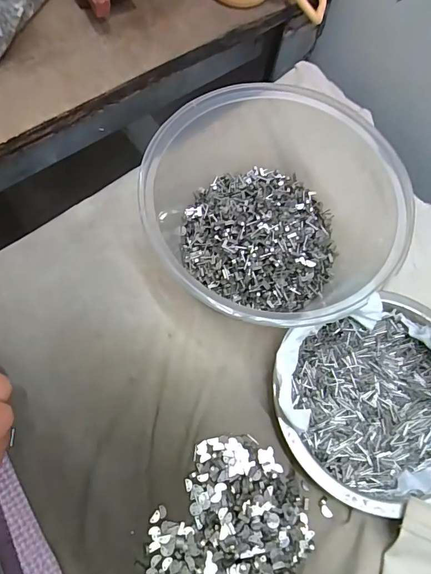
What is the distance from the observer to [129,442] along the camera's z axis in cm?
21.5

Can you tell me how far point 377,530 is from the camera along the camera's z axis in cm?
20.3

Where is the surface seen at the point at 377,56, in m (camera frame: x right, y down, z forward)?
(0.139, -0.198, 0.325)

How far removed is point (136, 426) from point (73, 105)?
0.701 feet

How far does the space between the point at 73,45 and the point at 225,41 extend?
4.46 inches

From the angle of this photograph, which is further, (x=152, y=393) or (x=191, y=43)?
(x=191, y=43)

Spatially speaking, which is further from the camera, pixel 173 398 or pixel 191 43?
pixel 191 43

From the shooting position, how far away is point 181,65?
28.6cm

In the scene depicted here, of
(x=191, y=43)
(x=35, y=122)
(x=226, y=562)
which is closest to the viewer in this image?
(x=226, y=562)

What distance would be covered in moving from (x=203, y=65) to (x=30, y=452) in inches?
11.82

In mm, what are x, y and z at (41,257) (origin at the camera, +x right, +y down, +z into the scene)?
(-114, -20, 248)

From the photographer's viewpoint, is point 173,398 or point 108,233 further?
point 108,233

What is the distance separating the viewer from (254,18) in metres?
0.295

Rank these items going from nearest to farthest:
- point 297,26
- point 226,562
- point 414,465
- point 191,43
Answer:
point 226,562 < point 414,465 < point 191,43 < point 297,26

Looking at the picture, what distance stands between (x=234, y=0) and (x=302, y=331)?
10.07 inches

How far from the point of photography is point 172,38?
10.97 inches

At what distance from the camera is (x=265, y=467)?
0.700 ft

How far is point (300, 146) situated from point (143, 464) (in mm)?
221

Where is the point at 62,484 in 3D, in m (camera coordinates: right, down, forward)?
(-0.085, 0.109, 0.209)

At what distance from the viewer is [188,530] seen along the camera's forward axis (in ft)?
0.664

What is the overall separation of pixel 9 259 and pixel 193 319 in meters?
0.126

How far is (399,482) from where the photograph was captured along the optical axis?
8.39 inches

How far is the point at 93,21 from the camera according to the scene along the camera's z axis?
28.1cm
